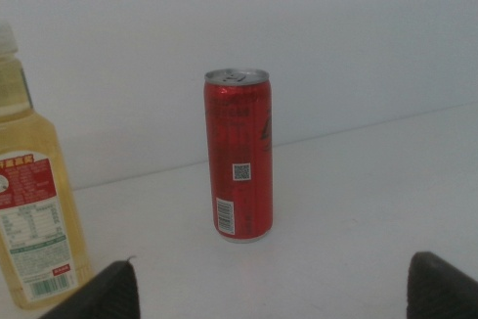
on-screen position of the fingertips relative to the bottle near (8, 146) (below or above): below
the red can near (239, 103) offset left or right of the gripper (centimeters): left 2
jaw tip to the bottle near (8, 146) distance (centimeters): 24
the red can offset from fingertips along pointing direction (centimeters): 24
